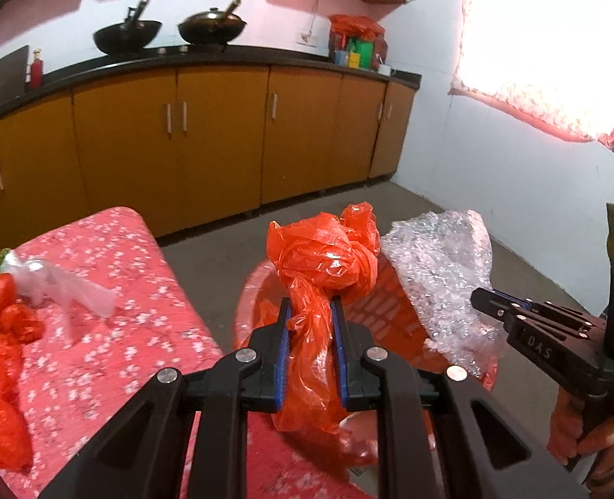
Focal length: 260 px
> Has the crumpled orange plastic bag at pixel x=326, y=257 got more than 8 cm of space between it and the camera?
yes
> Camera-to-red bin at pixel x=252, y=286 range?
It's 25.5 cm away.
> From this vantage point, how far off is the pink flowered cloth at pixel x=111, y=324?
Approximately 18.6 cm.
> is the camera less than 40 cm away from the bubble wrap at pixel x=440, y=269
yes
> Which has the larger depth value, the spot at x=266, y=176 or the spot at x=384, y=42?
I'd go with the spot at x=384, y=42.
